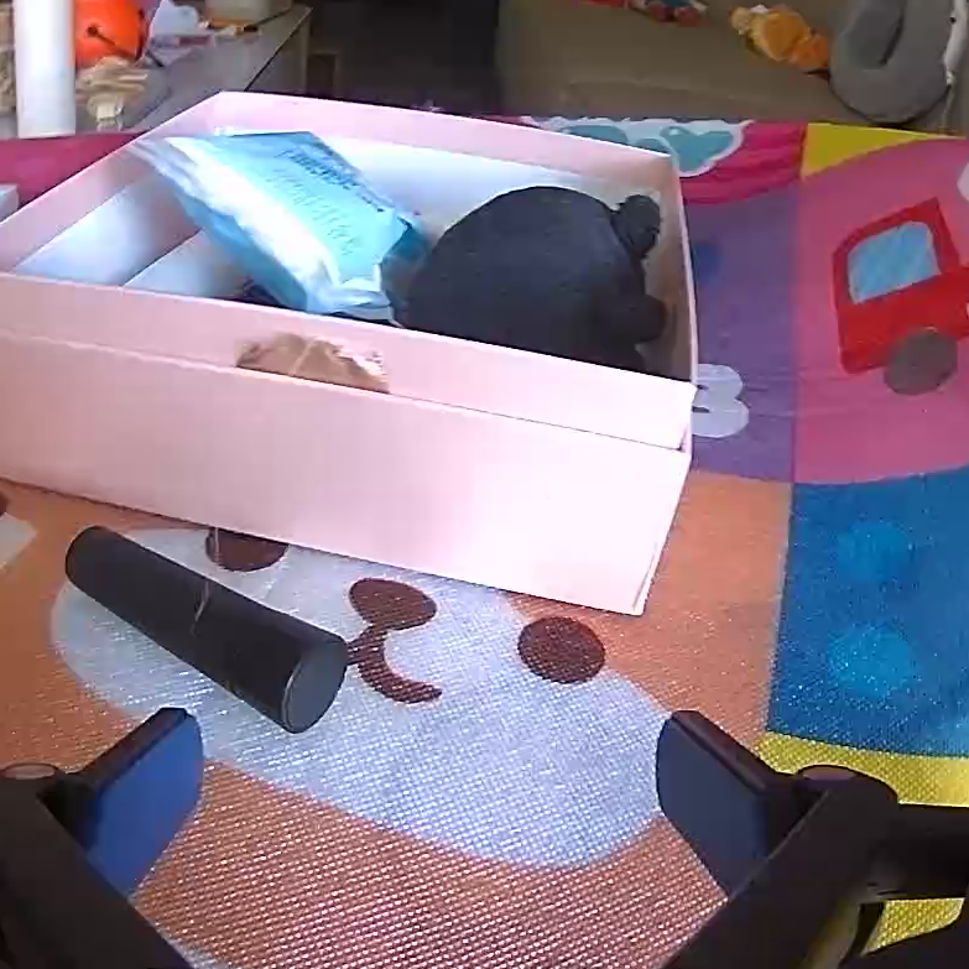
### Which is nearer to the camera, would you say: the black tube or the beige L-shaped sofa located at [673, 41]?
The black tube.

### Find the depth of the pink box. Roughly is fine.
Around 9 in.

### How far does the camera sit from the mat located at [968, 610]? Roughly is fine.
Around 9 in.

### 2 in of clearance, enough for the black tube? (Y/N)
Y.

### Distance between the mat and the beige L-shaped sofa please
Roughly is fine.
Around 65 in.

